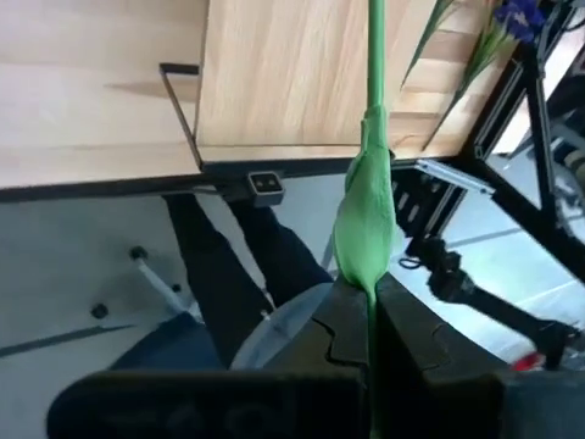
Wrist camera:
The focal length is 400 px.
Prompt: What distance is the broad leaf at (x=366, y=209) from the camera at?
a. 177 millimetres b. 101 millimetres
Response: b.

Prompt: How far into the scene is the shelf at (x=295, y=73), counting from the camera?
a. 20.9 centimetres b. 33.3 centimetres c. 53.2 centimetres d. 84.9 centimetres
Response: b.

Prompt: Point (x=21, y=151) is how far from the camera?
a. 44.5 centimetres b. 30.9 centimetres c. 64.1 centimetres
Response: a.

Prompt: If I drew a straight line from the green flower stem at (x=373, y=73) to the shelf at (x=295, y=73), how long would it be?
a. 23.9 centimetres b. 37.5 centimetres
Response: a.

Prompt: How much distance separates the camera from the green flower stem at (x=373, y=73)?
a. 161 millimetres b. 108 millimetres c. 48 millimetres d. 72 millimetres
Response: b.

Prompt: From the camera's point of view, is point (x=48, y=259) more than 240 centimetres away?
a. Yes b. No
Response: b.

